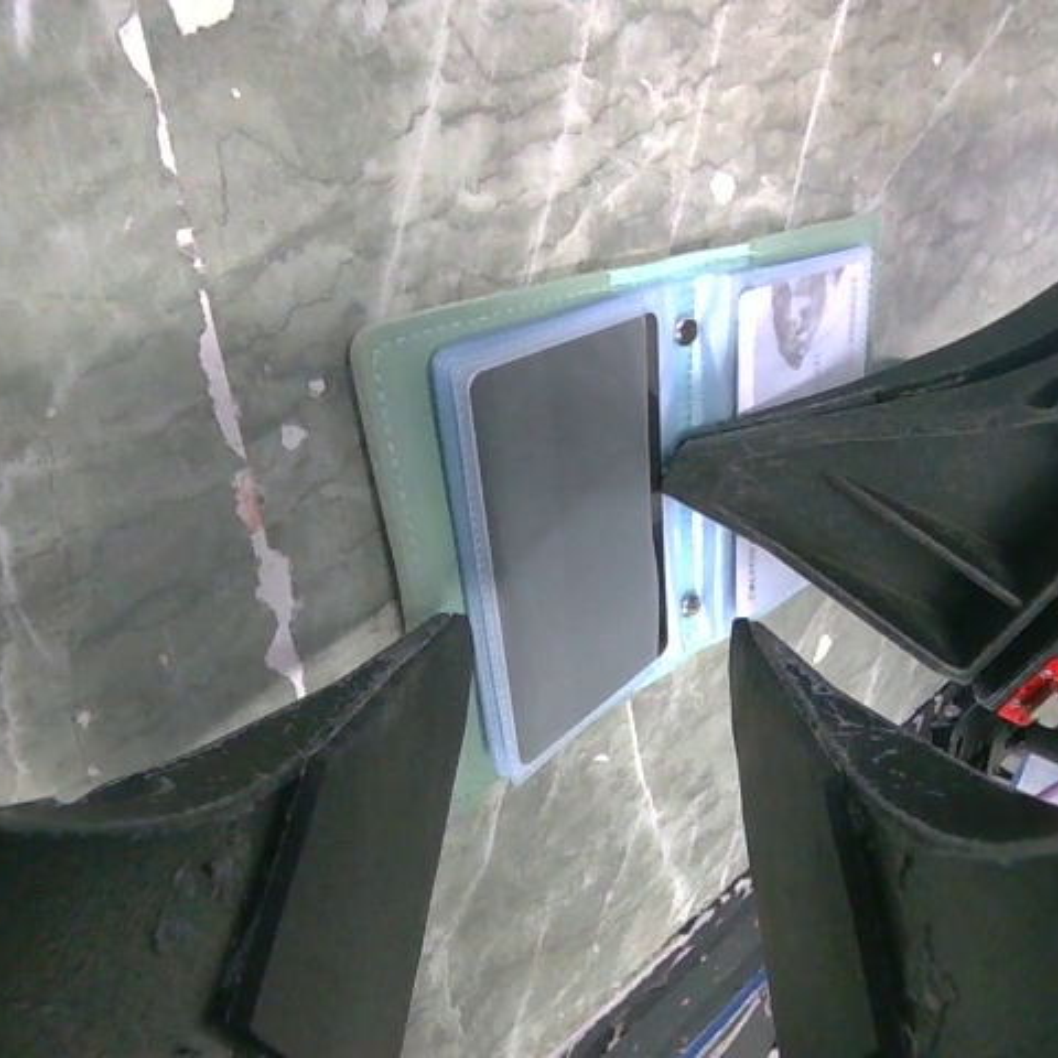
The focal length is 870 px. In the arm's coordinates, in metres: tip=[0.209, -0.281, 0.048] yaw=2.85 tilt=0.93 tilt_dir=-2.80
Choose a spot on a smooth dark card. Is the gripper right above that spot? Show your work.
Smooth dark card: pixel (565, 519)
Where the gripper would land: (513, 586)
Gap right in the image ≈ 0.015 m
Gap up in the image ≈ 0.011 m
Image right, in the arm's axes = (cos(yaw), sin(yaw)) = (cos(2.85), sin(2.85)) = (-0.958, 0.287)
Image up, in the arm's axes = (-sin(yaw), cos(yaw)) = (-0.287, -0.958)
Move = gap right × image right + gap up × image up = 0.015 × (-0.958, 0.287) + 0.011 × (-0.287, -0.958) = (-0.018, -0.006) m
Target = tip + move = (0.209, -0.281) + (-0.018, -0.006) = (0.191, -0.287) m
Distance to move = √((-0.018)² + (-0.006)²) = 0.019 m
Lined up (within 0.02 m)? 0.019 < 0.02, so yes
